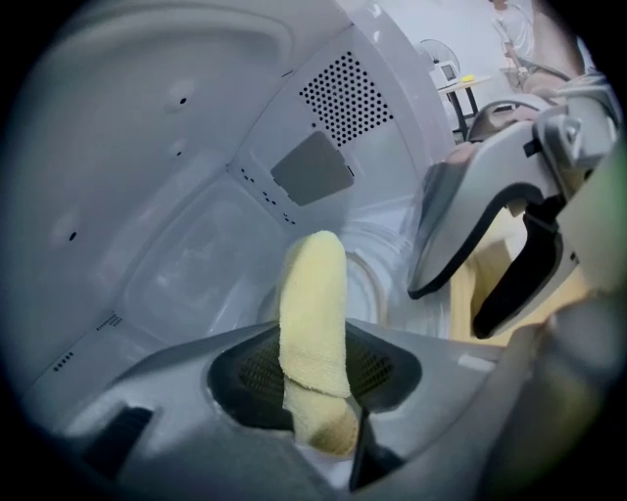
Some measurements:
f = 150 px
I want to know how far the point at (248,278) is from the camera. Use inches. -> 10.0 in
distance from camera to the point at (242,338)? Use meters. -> 0.061 m
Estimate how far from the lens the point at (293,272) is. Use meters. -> 0.092 m
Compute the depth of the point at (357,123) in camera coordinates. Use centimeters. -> 10.5 cm
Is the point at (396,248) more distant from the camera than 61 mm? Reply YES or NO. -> YES
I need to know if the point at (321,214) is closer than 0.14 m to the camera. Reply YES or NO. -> NO
